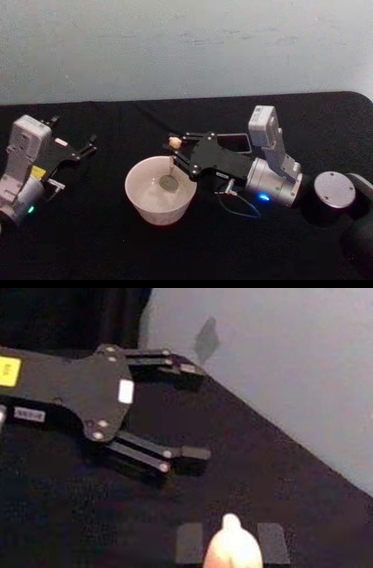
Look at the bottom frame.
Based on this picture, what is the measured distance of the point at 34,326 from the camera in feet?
3.126

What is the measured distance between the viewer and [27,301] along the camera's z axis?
0.926 meters

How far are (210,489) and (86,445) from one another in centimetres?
22.0

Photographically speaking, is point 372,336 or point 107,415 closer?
point 107,415

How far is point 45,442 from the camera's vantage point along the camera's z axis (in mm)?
563

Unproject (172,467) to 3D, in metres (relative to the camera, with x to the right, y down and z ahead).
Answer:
(-0.008, 0.023, 0.339)

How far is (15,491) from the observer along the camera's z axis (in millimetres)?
477

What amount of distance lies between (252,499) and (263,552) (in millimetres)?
373

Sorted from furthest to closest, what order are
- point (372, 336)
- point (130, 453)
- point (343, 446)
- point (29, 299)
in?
point (29, 299)
point (343, 446)
point (372, 336)
point (130, 453)

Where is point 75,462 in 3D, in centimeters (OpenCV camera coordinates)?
(-10.5, 3.2, 53.5)

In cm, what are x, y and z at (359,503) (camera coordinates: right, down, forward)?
(16.5, 7.2, 53.2)

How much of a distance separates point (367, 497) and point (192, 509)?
0.181 meters

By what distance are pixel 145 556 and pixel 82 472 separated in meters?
0.125

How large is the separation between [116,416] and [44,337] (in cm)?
68.3

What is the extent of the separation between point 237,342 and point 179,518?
340 mm

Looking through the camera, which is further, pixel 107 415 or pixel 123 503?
pixel 123 503

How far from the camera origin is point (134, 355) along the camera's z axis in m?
0.387

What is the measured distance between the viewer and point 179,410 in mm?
688

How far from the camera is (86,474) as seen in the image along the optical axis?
20.47 inches

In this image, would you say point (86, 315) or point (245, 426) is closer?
point (245, 426)

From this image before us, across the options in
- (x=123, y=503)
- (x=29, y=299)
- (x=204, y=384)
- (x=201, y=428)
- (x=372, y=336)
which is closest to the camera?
(x=123, y=503)

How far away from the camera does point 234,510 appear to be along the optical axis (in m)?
0.498

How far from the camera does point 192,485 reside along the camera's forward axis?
0.529 meters
